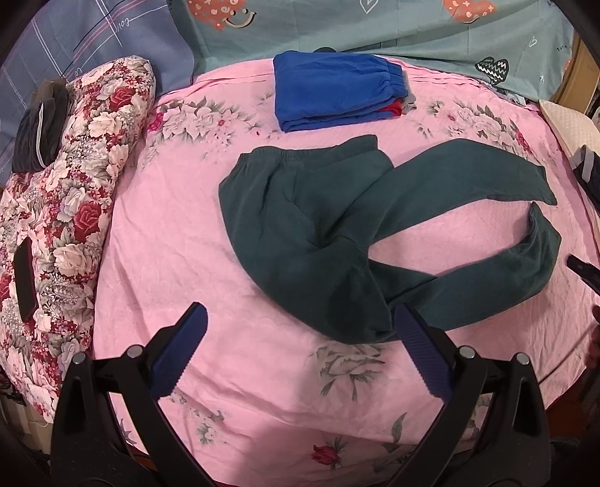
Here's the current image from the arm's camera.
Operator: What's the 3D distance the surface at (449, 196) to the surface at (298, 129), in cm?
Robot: Roughly 25 cm in a straight line.
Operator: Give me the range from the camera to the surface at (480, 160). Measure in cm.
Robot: 29 cm from the camera.
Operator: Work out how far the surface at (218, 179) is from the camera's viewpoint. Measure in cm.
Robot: Roughly 32 cm from the viewpoint.
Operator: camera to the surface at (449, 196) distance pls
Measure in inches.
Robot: 11 in.
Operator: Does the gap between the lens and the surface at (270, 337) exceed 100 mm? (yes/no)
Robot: Yes.
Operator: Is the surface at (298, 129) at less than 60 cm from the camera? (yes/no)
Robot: Yes.
